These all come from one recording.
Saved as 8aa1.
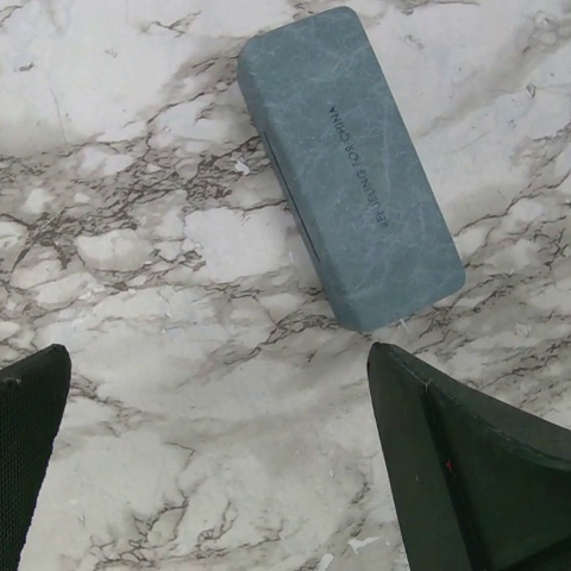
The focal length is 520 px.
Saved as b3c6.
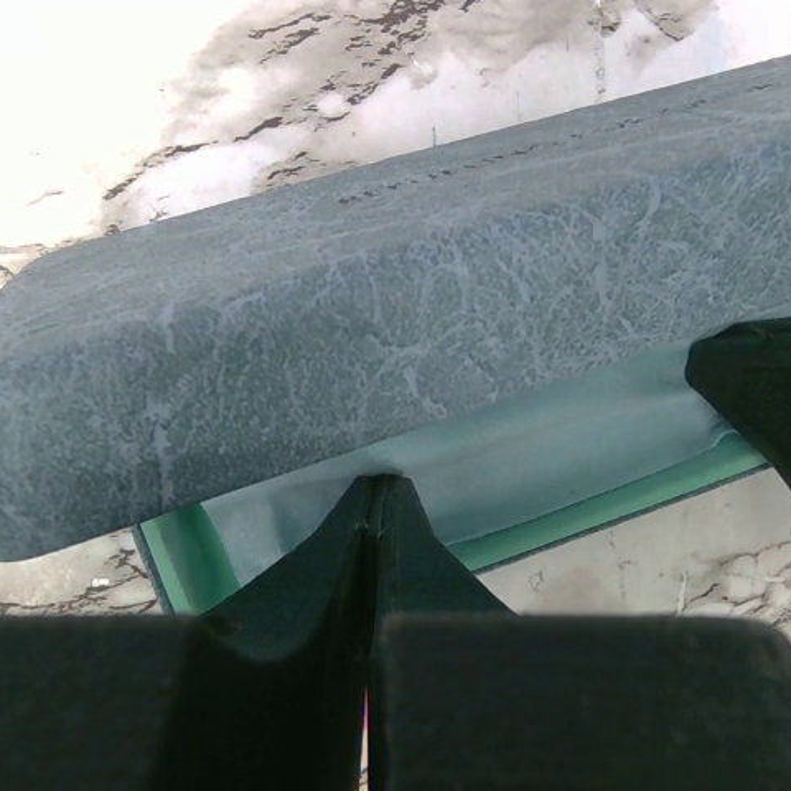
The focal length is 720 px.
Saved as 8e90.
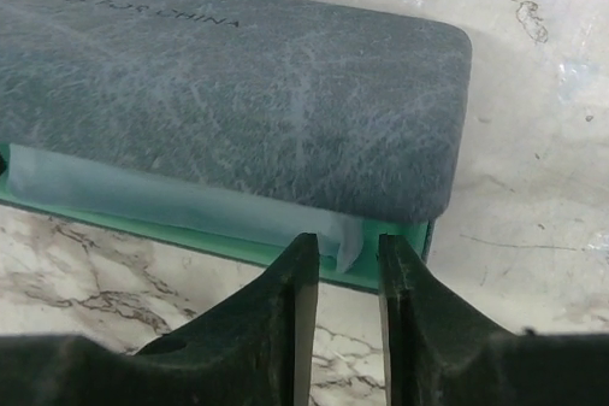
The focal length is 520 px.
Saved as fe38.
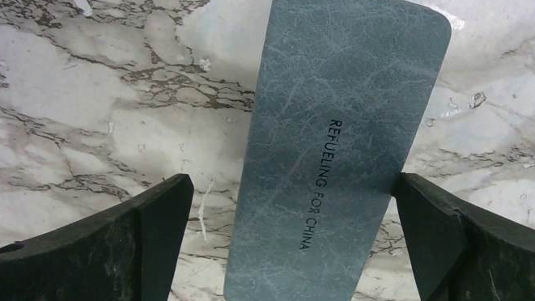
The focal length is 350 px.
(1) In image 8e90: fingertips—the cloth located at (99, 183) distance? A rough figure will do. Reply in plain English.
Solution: The cloth located at (99, 183) lies roughly 4 inches from the fingertips.
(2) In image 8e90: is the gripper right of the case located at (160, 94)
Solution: Yes
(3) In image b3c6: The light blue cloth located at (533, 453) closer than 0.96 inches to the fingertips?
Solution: No
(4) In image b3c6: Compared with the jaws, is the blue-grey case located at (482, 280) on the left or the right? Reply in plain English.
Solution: Relative to my fingers, the blue-grey case located at (482, 280) is on my right.
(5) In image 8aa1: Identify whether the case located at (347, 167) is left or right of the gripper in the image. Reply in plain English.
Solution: The case located at (347, 167) lies to the gripper's right.
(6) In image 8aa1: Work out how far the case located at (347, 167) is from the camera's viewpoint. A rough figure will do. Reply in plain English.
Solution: The case located at (347, 167) appears at a camera distance of 10 inches.
